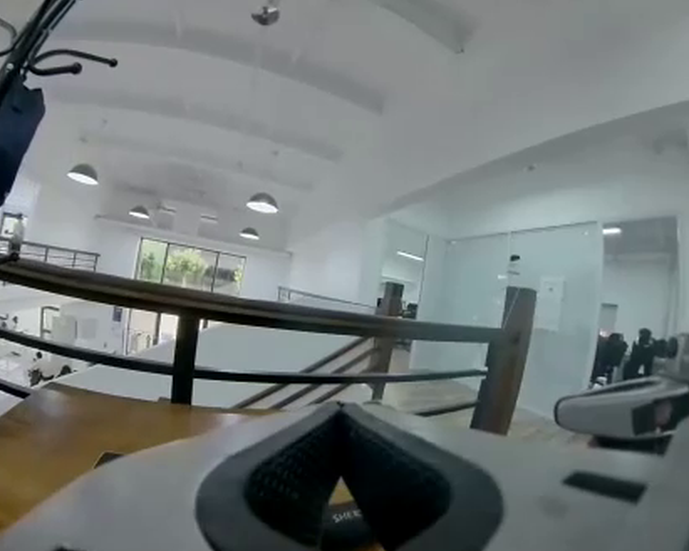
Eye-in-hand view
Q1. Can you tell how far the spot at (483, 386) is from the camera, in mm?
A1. Around 1300 millimeters.

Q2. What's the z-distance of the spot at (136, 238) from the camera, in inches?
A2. The camera is 204.1 inches from the spot at (136, 238).

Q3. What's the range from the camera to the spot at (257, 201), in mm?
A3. About 3997 millimeters from the camera.

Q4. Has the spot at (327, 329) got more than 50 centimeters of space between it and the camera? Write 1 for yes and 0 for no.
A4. 1

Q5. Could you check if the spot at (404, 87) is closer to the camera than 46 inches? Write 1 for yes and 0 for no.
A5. 0

